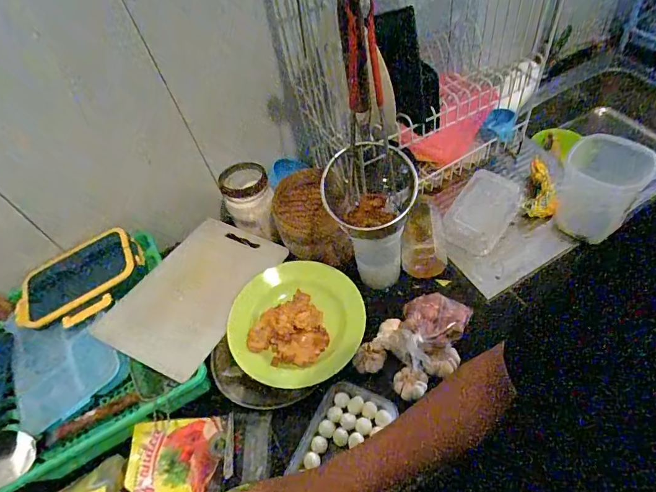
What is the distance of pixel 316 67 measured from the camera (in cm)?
69.5

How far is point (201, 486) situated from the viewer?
2.113 ft

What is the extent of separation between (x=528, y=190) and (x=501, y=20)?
1.090ft

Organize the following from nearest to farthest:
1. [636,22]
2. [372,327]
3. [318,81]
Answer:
[318,81] < [372,327] < [636,22]

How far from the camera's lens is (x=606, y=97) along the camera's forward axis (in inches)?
40.84

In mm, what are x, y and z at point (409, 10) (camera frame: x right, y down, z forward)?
(134, -380, 665)

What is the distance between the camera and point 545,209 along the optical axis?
0.797m

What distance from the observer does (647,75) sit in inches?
39.76

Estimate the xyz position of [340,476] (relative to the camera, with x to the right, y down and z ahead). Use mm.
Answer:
(16, 267, 483)

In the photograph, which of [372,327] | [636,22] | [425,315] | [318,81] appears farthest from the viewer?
[636,22]

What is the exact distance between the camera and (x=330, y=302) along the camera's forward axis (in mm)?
709

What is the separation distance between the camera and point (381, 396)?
0.638m

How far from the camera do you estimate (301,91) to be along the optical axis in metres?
0.781

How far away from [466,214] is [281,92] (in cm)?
42.8

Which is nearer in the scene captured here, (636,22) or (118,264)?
(118,264)

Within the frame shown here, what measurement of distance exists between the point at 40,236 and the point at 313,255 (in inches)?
18.55

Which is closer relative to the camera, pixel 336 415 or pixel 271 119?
pixel 336 415

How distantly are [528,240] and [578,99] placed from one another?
1.567ft

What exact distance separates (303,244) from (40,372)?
47.9 cm

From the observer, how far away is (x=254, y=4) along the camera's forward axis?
0.647 meters

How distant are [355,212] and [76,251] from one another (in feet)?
1.752

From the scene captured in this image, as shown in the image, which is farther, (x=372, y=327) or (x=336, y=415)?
(x=372, y=327)

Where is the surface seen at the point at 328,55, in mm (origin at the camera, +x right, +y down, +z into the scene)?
(3, -293, 644)
